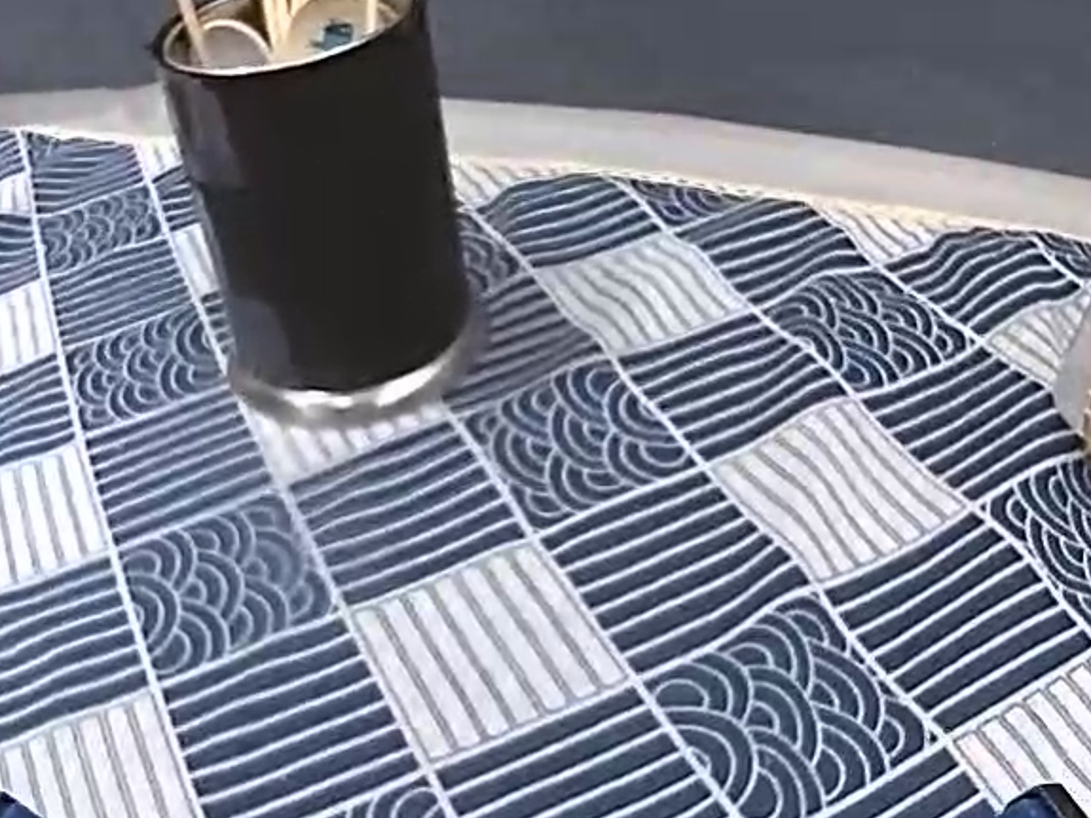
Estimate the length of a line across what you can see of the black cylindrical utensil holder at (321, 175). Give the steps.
True span ≈ 9.7 cm
Opposite edges: (209, 230), (451, 183)
Apparent span = √((451 − 209)² + (230 − 183)²) = 247 px
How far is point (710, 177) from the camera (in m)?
0.611
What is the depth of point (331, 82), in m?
0.393
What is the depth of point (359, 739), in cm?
37.6
